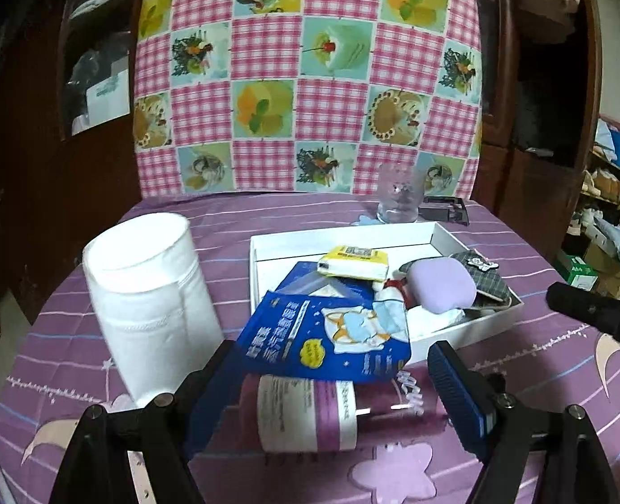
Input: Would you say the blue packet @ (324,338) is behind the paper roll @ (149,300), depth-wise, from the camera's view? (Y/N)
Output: Y
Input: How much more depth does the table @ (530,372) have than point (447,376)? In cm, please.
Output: 10.3 cm
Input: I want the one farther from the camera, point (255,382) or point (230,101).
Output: point (230,101)
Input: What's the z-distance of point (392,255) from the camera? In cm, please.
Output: 36.7 cm
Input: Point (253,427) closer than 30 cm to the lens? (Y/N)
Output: Y
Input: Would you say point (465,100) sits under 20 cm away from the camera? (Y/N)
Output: N
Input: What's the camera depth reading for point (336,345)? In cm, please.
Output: 18.1 cm
